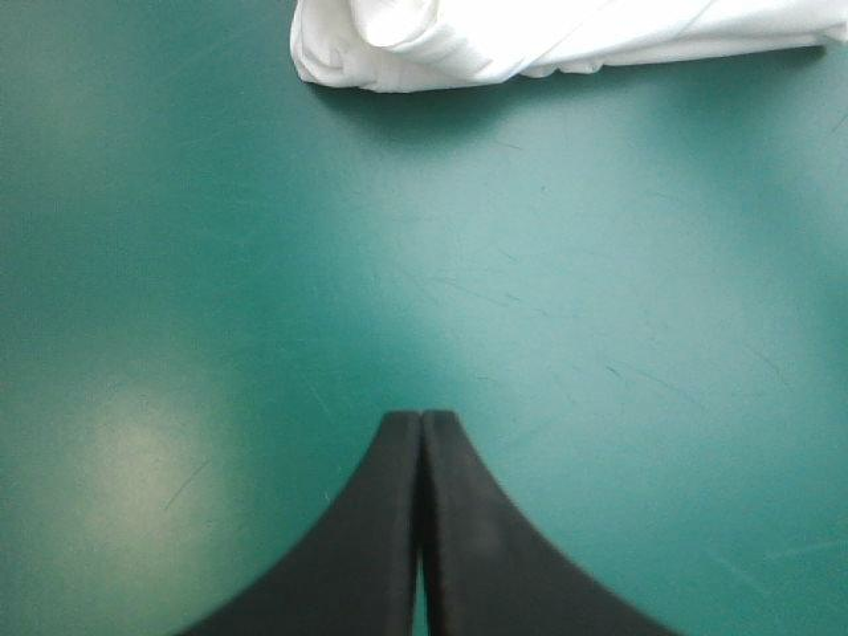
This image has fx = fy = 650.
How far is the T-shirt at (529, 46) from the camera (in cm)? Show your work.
Actual size ≈ 26.4 cm
Endpoints: (290, 46), (814, 46)
Apparent size = 814 − 290 = 524 px
Distance from the camera = focal length × actual size ÷ apparent size = 650 × 26.4 ÷ 524 = 32.7 cm
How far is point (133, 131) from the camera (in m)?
0.330
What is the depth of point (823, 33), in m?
0.324
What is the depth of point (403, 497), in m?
0.086
